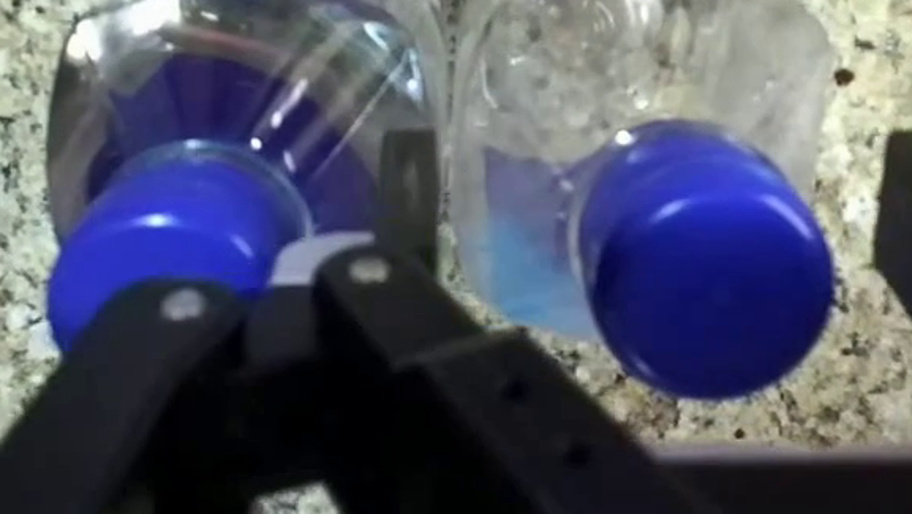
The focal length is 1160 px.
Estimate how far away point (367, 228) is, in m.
0.169
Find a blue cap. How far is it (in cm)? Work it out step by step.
Pixel: (699, 238)
Opposite edges: (607, 159), (789, 369)
Size in pixels = sqrt((789 - 607)**2 + (369 - 159)**2) = 278 px
Physical size ~ 3.4 cm
Distance from the camera = focal length * physical size / size in pixels = 1160 * 3.4 / 278 = 14.2 cm
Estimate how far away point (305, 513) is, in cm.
10.2
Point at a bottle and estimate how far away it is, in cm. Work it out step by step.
Pixel: (644, 59)
Opposite edges: (451, 154), (814, 154)
Size in pixels = 814 - 451 = 363 px
Physical size ~ 5.6 cm
Distance from the camera = focal length * physical size / size in pixels = 1160 * 5.6 / 363 = 17.9 cm
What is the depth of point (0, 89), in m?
0.319
